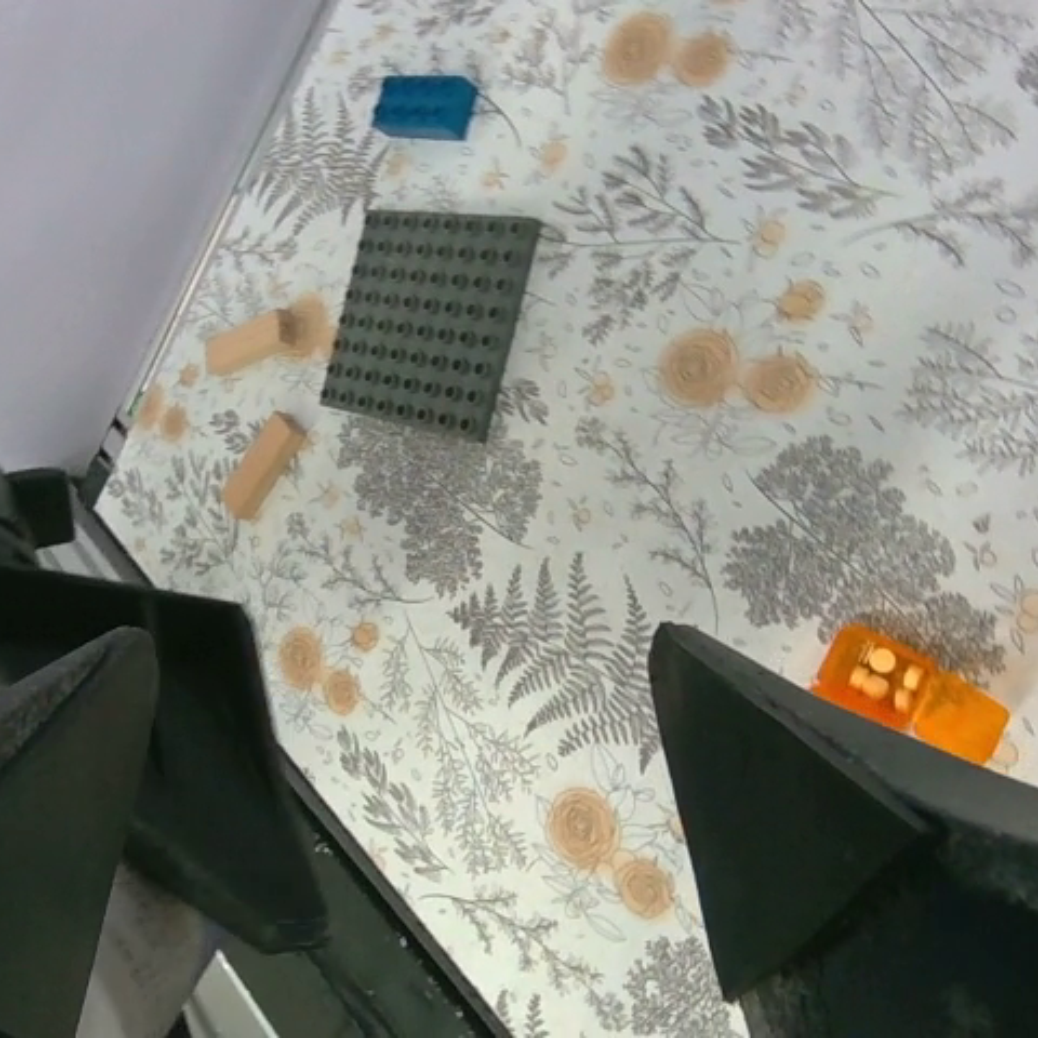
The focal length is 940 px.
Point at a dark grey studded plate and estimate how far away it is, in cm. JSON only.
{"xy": [446, 260], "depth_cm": 55.3}
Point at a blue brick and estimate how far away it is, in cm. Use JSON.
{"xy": [427, 102], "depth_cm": 56.0}
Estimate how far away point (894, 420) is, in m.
0.405
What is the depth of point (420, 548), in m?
0.555
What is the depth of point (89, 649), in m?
0.128
